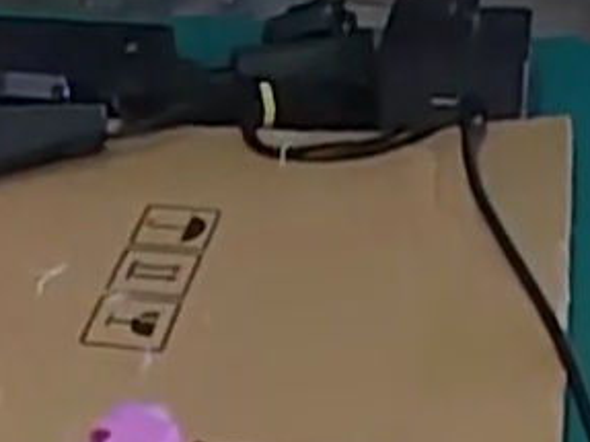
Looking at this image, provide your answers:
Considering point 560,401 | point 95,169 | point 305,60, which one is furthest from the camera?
point 305,60

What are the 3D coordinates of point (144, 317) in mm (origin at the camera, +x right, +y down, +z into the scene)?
(-63, 41, 602)

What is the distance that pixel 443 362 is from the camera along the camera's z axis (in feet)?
1.924

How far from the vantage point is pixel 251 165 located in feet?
2.335

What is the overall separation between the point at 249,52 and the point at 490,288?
24.0 cm

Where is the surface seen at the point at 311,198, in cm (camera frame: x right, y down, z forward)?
(0.7, -1.1, 69.0)

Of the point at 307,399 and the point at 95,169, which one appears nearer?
the point at 307,399

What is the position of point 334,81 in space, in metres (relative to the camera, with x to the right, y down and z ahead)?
(0.020, -0.073, 0.762)

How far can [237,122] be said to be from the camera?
745mm

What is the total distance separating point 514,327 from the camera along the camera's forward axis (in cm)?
59.1

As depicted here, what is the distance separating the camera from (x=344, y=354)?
612mm

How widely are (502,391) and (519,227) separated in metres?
0.121

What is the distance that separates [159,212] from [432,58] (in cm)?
17.2

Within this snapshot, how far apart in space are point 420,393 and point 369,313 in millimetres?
60

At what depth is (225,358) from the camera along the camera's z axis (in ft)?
1.960

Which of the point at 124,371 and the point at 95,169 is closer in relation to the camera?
the point at 124,371

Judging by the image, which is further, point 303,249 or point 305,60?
point 305,60

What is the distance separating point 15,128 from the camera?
2.272ft

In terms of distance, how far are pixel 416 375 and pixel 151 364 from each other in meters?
0.106

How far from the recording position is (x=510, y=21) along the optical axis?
793 mm

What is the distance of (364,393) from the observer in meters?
0.588

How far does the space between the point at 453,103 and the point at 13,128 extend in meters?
0.222

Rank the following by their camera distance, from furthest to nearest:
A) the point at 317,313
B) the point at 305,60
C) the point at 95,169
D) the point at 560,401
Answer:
1. the point at 305,60
2. the point at 95,169
3. the point at 317,313
4. the point at 560,401
